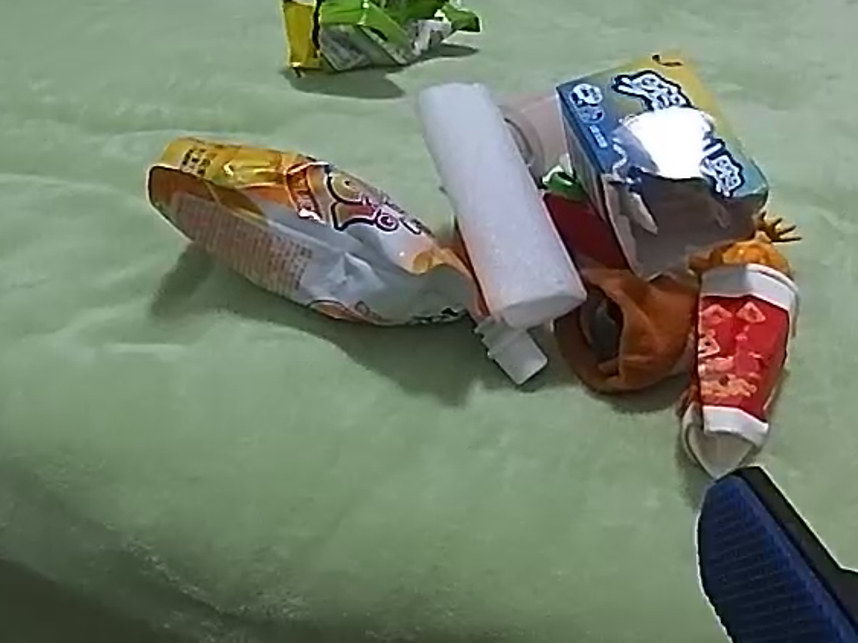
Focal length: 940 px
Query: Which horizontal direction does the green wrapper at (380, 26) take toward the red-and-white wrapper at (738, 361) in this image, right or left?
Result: right
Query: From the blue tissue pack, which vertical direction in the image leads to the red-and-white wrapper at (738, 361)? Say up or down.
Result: down
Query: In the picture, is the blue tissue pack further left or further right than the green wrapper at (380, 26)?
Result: right
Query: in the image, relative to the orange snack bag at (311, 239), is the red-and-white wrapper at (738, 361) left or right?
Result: right
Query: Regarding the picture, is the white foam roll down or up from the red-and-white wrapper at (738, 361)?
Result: up
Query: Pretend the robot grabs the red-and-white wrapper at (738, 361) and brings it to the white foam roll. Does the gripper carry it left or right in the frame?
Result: left
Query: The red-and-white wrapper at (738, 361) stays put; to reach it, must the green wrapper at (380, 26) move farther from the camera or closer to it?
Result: closer
